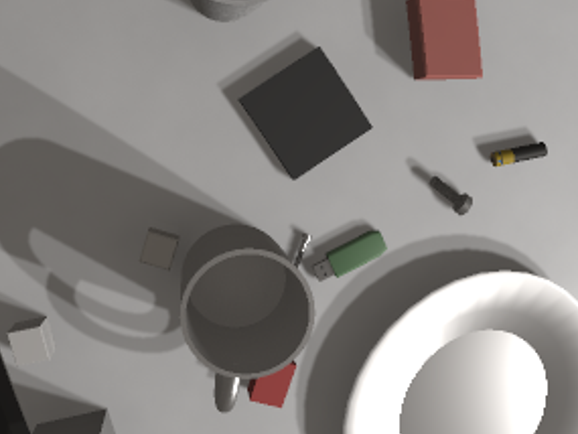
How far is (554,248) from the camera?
455 mm

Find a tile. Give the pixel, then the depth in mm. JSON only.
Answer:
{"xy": [305, 112], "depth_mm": 404}

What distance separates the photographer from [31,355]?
379 mm

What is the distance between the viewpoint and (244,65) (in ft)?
1.317

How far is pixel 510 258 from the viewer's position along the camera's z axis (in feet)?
1.477

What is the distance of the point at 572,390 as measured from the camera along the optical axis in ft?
1.522

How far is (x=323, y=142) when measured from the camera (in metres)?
0.408

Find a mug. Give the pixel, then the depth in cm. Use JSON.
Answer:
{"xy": [242, 307], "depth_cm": 41.8}

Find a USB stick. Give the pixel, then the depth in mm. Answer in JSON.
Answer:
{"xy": [349, 256], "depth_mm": 421}

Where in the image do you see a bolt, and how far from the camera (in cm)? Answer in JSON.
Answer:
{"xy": [453, 195], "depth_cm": 42.5}

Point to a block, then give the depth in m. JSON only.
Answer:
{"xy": [31, 341], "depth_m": 0.378}
